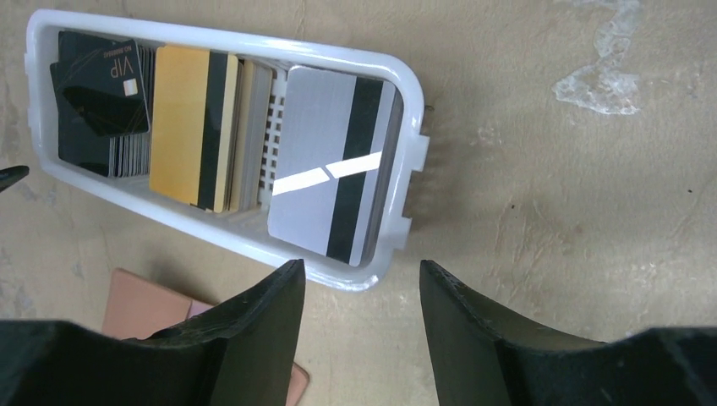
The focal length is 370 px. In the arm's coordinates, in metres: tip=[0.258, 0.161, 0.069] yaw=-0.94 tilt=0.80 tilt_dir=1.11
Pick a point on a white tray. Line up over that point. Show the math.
White tray: at (235, 232)
Going straight down, the gripper lands at: (381, 259)
Error right in the image: about -0.087 m
Error up in the image: about 0.006 m
Image right, in the arm's axes = (cos(yaw), sin(yaw)) = (cos(-0.94), sin(-0.94)) = (0.590, -0.808)
Image up, in the arm's axes = (-sin(yaw), cos(yaw)) = (0.808, 0.590)
Move = error right * image right + error up * image up = -0.087 * (0.590, -0.808) + 0.006 * (0.808, 0.590) = (-0.046, 0.074) m
Target = tip + move = (0.258, 0.161) + (-0.046, 0.074) = (0.212, 0.235) m
Length of the move = sqrt((-0.046)^2 + 0.074^2) = 0.087 m
Already lined up (within 0.02 m)? 0.087 >= 0.02, so no
